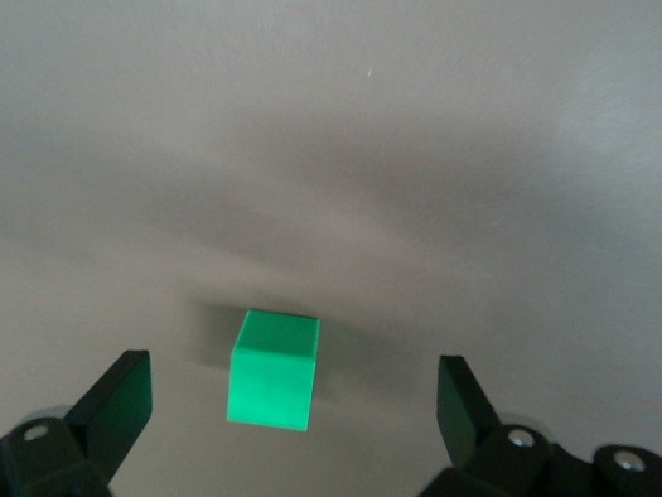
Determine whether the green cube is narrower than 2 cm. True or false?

False.

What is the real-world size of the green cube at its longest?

Roughly 4.4 cm.

